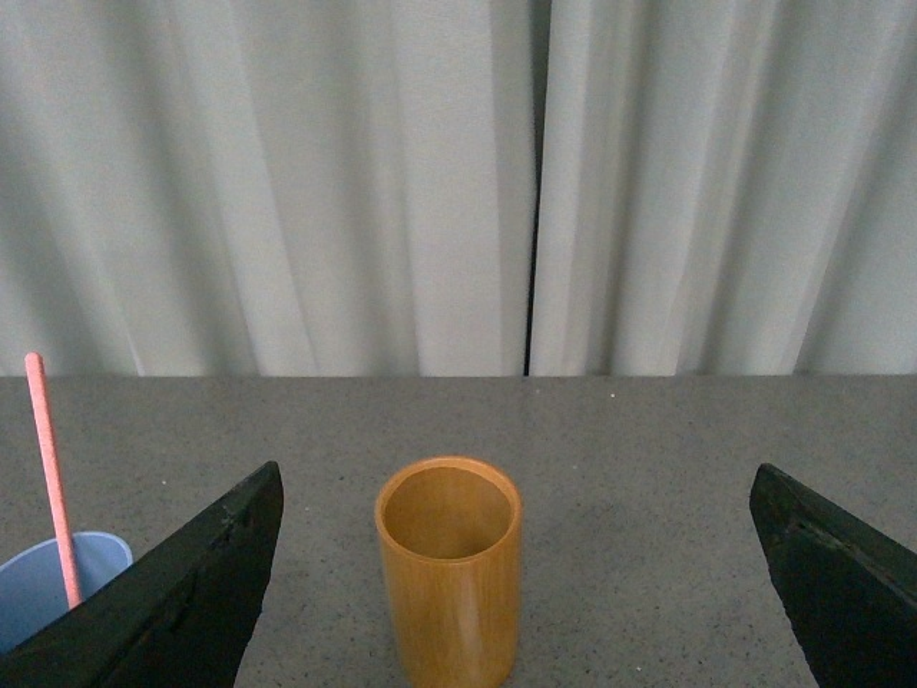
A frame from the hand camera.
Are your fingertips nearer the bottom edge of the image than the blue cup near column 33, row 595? no
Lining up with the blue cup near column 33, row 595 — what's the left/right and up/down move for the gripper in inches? 9.7 inches left, then 8.1 inches down
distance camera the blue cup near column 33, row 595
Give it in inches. 12.4 inches
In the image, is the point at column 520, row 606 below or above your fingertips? below
